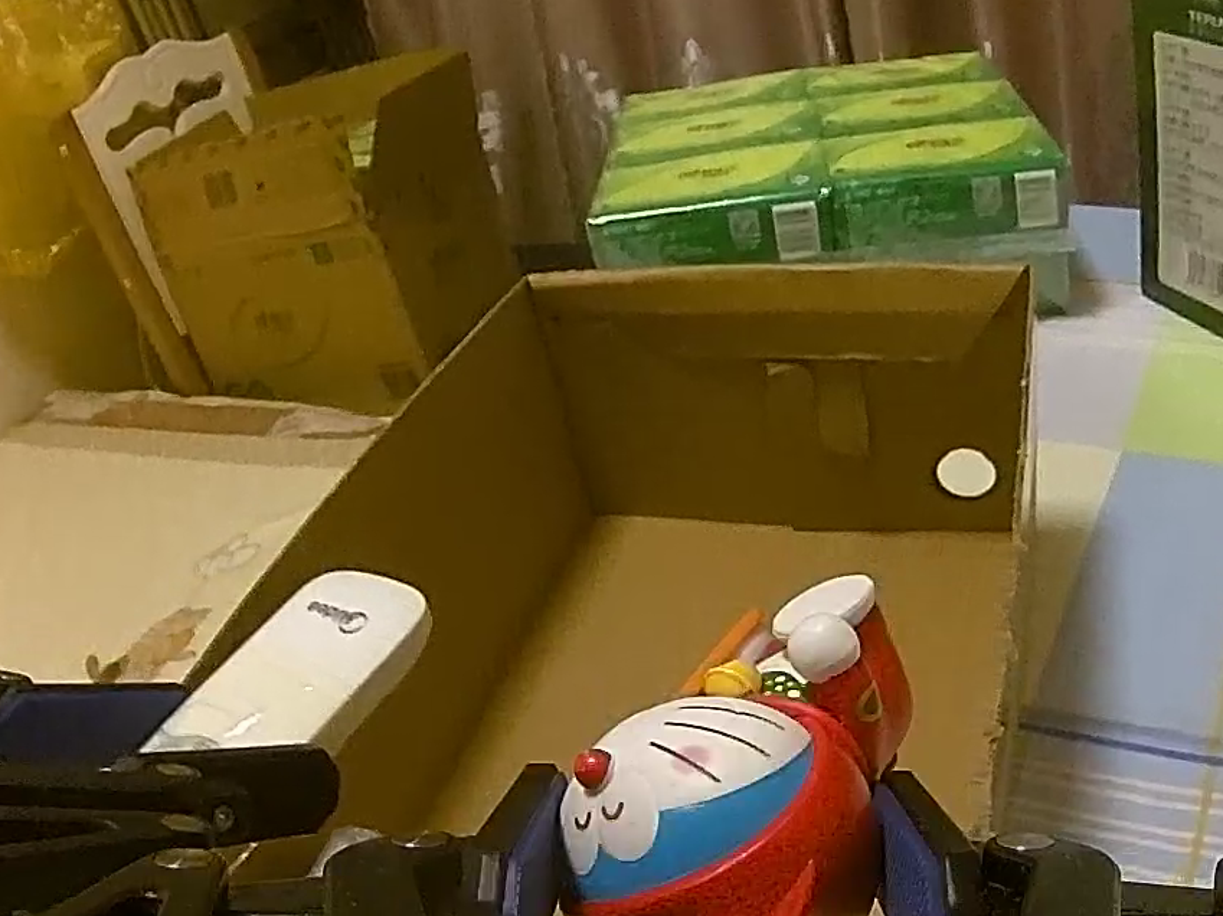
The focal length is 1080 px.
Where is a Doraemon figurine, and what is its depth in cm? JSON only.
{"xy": [718, 823], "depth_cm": 11.6}
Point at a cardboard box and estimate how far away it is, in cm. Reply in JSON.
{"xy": [333, 244], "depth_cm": 114.8}
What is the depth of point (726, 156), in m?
0.603
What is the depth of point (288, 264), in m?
1.187
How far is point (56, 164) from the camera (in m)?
1.208
